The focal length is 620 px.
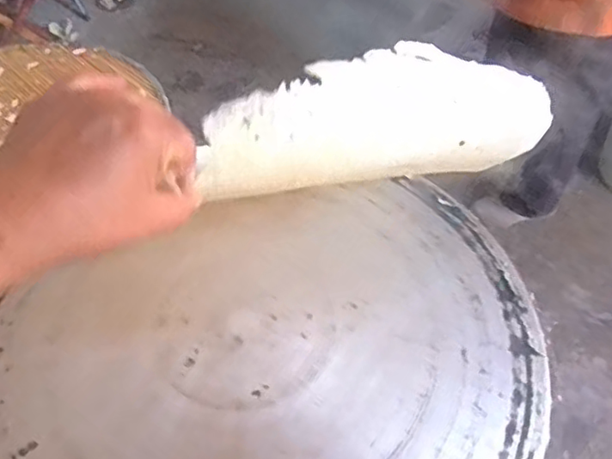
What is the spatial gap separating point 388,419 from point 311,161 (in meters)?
0.33

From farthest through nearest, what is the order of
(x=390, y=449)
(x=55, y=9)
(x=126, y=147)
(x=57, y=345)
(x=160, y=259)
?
(x=55, y=9) > (x=160, y=259) > (x=57, y=345) > (x=390, y=449) > (x=126, y=147)

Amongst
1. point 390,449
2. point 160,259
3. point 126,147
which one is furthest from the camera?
point 160,259

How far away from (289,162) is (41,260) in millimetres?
162

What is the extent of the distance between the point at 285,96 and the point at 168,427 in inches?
15.29

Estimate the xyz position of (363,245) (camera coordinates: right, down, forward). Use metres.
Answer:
(0.069, 0.019, 0.753)

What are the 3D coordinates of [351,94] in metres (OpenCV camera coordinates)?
(0.028, -0.083, 0.381)

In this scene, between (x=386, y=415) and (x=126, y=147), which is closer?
(x=126, y=147)

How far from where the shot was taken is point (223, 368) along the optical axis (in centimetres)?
64.0

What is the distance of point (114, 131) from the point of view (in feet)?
0.89

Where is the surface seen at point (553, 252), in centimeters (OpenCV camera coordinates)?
(65.2, 6.0, 163.9)

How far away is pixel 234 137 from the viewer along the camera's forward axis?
330 millimetres

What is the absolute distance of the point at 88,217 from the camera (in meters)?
0.26

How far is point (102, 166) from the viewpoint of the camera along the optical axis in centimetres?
26.6

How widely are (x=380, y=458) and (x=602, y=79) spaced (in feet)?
3.47

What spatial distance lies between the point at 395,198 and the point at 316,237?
0.13 metres

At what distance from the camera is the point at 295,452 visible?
590 mm

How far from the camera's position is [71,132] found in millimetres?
269

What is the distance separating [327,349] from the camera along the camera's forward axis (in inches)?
25.75

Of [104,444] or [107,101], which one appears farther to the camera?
[104,444]

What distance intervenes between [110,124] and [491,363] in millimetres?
508

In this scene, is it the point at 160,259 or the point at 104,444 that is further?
the point at 160,259

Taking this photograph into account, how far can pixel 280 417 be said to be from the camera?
0.61m
